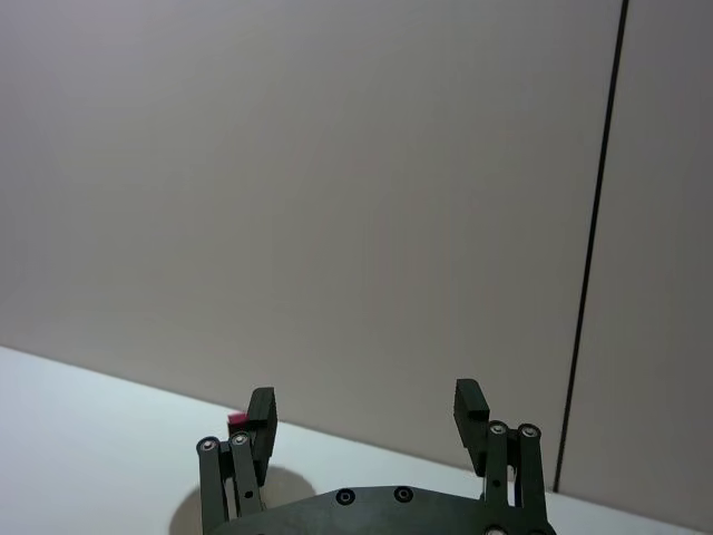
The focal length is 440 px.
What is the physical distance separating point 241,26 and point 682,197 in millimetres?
403

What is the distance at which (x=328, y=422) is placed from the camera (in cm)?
49.9

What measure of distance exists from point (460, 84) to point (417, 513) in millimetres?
338

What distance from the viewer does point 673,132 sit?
12.12 inches

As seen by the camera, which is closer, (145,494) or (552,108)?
(552,108)

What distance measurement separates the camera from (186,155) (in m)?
0.478

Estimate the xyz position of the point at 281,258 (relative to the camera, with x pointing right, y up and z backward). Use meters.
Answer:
(-0.077, 0.011, -0.468)

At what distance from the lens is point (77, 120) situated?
52.2cm

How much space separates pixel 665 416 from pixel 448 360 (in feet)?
0.596

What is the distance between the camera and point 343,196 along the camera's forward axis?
42.3cm

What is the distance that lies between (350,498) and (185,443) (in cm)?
44.6

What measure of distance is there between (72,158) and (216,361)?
30.9 cm

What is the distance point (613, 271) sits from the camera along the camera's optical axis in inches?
13.73

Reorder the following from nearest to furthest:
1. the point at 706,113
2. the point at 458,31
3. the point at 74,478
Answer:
1. the point at 706,113
2. the point at 458,31
3. the point at 74,478

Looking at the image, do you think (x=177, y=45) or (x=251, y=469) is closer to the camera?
(x=251, y=469)

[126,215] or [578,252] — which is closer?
[578,252]

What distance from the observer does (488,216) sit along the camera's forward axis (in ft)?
1.235

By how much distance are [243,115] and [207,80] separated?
53 millimetres

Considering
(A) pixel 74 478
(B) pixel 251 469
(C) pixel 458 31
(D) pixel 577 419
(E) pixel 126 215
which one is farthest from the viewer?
(E) pixel 126 215

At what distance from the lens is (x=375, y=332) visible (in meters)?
0.447

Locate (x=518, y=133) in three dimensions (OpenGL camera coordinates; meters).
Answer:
(0.132, 0.108, -0.350)

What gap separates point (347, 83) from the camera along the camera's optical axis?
0.393 m

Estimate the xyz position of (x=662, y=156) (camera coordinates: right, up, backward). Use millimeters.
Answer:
(224, 81, -315)
